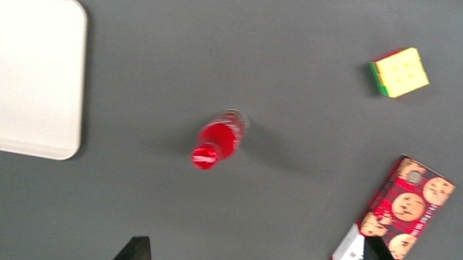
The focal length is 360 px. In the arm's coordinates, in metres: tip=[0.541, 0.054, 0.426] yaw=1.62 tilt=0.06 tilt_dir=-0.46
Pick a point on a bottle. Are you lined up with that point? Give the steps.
Bottle: pixel (220, 137)
Spot straight below the gripper: (279, 103)
Error right in the picture ~ -0.071 m
Error up in the picture ~ -0.025 m
Picture right, in the arm's axes = (cos(yaw), sin(yaw)) = (cos(1.62), sin(1.62)) = (-0.049, 0.999)
Picture up, in the arm's axes = (-sin(yaw), cos(yaw)) = (-0.999, -0.049)
Move = error right * picture right + error up * picture up = -0.071 * (-0.049, 0.999) + (-0.025) * (-0.999, -0.049) = (0.028, -0.070) m
Goal = tip + move = (0.541, 0.054) + (0.028, -0.070) = (0.569, -0.016) m
Distance to move = sqrt(0.028**2 + (-0.070)**2) = 0.075 m
Lined up (within 0.02 m)? 0.075 >= 0.02, so no
